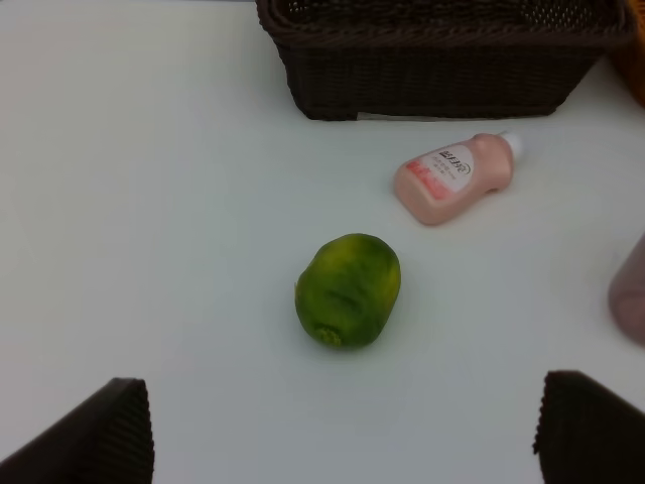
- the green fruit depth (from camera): 14.1 in
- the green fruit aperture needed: 2.3 in
